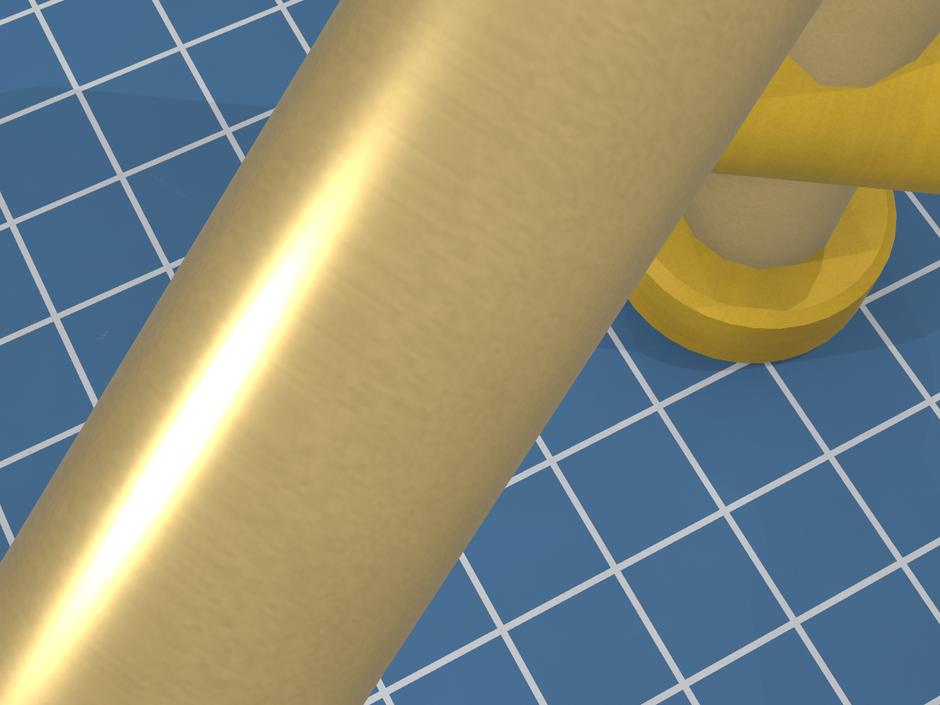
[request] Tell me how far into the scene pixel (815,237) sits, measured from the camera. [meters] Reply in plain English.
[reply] That's 0.435 metres.
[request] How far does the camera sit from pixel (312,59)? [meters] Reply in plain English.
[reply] It's 0.181 metres away.
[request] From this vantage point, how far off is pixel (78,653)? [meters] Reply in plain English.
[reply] Looks like 0.175 metres.
